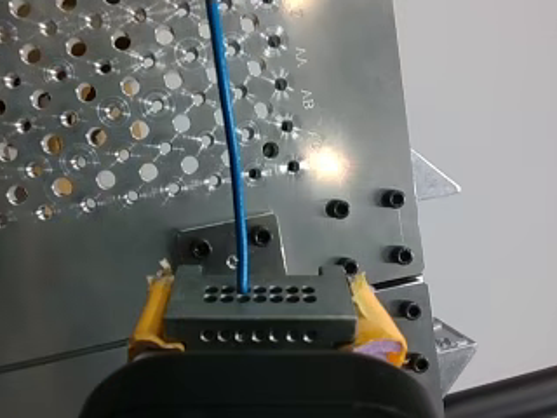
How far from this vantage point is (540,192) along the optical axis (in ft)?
1.049

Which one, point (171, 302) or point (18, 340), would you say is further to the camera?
point (18, 340)

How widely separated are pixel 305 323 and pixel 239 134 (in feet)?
0.520

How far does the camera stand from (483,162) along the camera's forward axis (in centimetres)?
30.5

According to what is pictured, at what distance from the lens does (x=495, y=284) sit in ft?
1.064

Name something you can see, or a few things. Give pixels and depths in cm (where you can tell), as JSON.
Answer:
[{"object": "blue cable", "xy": [232, 147]}, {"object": "perforated table", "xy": [9, 105], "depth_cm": 23.1}, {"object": "dark connector", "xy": [261, 317], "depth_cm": 10.8}]

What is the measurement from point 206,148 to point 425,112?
125 mm

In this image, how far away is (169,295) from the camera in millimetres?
117

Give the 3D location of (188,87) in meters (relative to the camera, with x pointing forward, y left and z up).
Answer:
(0.247, 0.042, 0.057)

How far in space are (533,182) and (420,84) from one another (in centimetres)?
9.2

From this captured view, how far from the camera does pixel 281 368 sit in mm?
84

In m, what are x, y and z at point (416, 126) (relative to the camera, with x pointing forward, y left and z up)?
(0.293, -0.075, 0.045)

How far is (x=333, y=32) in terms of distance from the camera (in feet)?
0.852

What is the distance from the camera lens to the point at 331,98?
0.263m

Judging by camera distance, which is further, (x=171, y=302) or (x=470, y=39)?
(x=470, y=39)

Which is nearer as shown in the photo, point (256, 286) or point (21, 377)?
point (256, 286)

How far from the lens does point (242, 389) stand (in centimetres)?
8.0

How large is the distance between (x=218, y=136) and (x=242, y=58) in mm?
39
